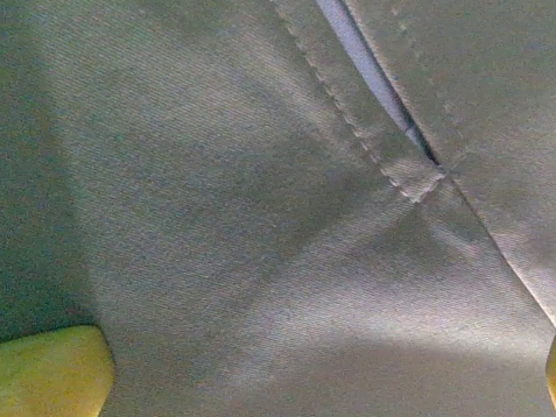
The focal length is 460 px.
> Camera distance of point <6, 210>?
8.5 cm
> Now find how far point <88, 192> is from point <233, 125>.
3.0 cm
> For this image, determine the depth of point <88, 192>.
8.7 cm
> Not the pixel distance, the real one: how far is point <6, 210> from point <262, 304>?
5.3 cm
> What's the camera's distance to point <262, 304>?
10.2 cm
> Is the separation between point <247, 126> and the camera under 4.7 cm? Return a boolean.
false
